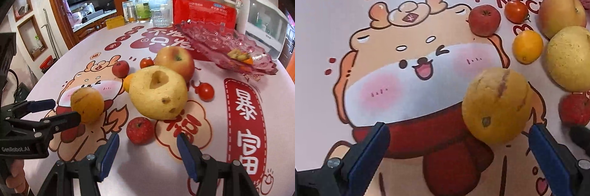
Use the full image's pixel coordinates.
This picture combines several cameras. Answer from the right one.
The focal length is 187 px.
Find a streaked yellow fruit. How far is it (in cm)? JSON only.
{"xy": [496, 106], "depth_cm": 11.1}
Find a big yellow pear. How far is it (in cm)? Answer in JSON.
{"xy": [576, 59], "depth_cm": 13.7}
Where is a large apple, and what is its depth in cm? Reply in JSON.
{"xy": [561, 17], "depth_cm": 17.4}
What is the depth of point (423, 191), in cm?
12.2
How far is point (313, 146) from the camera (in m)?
0.12
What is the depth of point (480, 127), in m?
0.12
